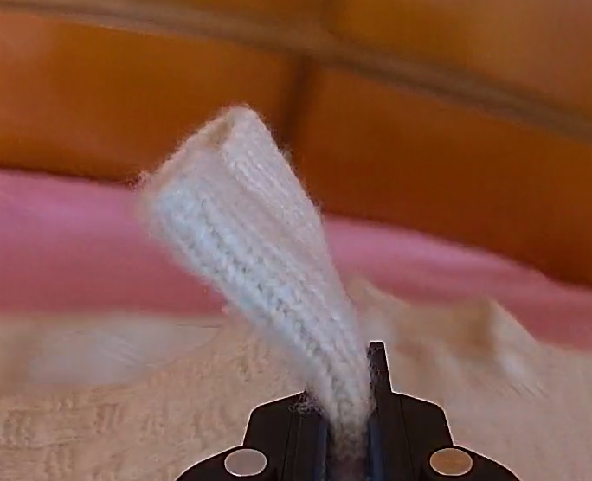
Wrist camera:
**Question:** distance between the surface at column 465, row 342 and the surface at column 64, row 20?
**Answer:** 30.7 cm.

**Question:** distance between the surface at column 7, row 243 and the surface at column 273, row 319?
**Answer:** 26.6 cm.

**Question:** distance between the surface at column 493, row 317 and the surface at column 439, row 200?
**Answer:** 11.3 cm.

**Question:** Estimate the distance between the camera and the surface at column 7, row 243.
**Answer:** 29.2 cm.

